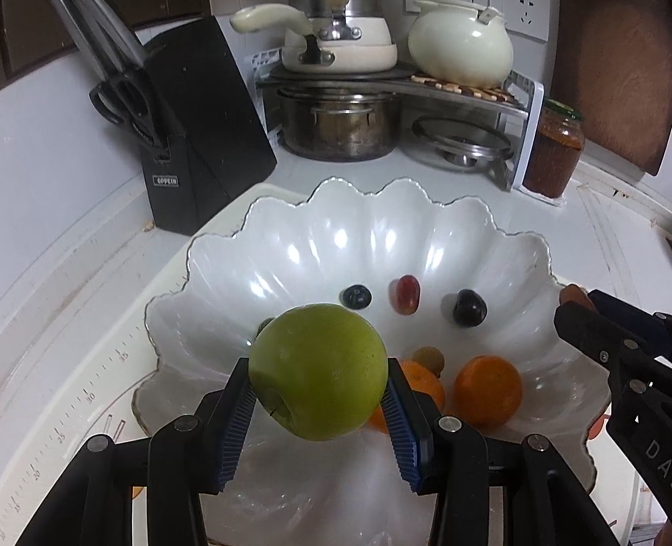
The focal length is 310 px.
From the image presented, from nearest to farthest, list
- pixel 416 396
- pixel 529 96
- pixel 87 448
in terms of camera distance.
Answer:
pixel 87 448 → pixel 416 396 → pixel 529 96

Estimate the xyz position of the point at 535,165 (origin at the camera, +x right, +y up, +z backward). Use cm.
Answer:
(29.7, 16.1, -37.3)

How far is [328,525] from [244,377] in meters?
0.102

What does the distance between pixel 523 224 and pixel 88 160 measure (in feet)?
1.744

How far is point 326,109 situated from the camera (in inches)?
15.25

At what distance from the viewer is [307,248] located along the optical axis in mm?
252

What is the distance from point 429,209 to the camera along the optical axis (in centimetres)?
25.6

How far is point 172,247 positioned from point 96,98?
191 mm

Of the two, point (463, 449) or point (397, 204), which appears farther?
point (397, 204)

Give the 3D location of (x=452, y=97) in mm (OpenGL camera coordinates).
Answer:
(149, 221, -329)

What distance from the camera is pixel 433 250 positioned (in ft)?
0.852

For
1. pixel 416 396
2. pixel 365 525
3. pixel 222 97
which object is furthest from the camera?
pixel 222 97

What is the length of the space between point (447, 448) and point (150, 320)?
0.545ft

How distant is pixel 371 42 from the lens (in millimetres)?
338

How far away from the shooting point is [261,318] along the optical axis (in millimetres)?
227

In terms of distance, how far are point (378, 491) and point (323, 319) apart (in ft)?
0.408

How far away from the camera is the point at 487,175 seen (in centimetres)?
43.6

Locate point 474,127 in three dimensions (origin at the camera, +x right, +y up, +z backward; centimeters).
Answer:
(24.9, 26.0, -47.3)

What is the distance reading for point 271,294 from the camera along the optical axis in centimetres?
23.6

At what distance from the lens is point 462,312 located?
21.9 cm

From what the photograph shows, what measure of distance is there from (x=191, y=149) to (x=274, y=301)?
0.173 metres

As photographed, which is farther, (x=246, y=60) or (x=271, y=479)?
(x=246, y=60)
